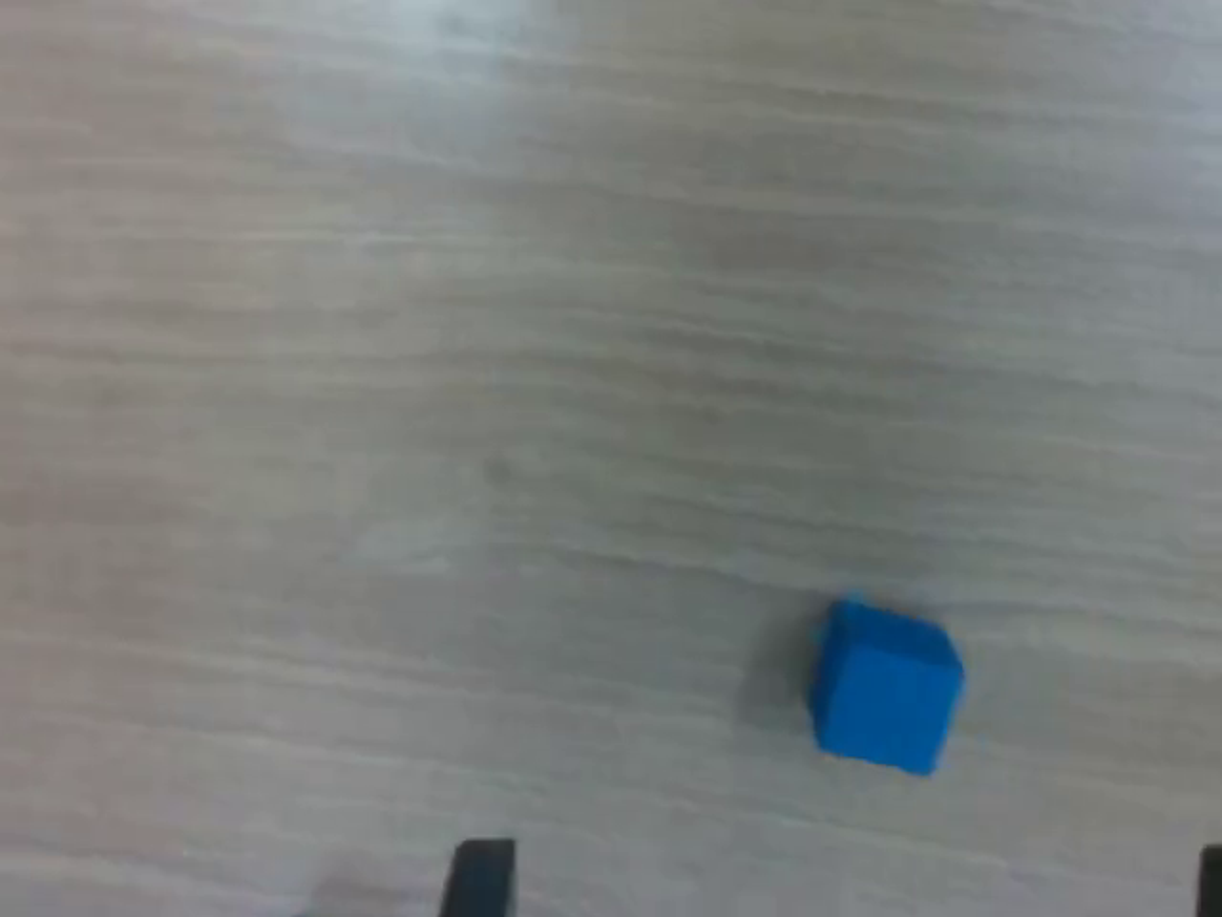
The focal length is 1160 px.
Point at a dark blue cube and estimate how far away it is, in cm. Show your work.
Position in the image: (888, 677)
Edge pixels: (864, 758), (905, 618)
Size in the image = √((905 − 864)² + (758 − 618)²) = 146 px
Actual size ≈ 3.3 cm
Distance = focal length × actual size / size in the image = 1160 × 3.3 / 146 = 26.2 cm
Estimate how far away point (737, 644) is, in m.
0.27
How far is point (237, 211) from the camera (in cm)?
25.9
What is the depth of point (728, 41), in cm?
24.3
